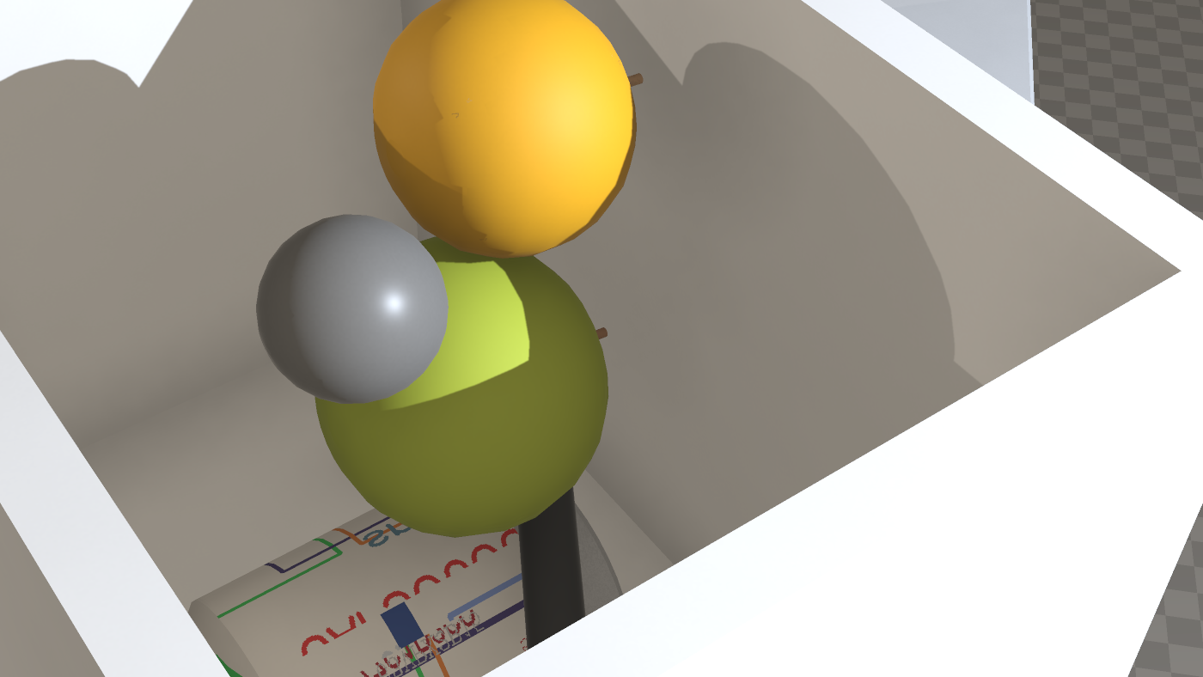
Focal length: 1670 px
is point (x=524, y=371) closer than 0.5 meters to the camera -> yes
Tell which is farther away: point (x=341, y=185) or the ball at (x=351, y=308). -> point (x=341, y=185)
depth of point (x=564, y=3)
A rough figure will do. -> 0.37 meters
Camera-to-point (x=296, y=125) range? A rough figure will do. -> 0.51 meters
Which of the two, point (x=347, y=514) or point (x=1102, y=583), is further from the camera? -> point (x=347, y=514)
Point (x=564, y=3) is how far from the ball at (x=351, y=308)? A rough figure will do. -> 0.09 meters
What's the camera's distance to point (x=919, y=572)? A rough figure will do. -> 0.26 meters
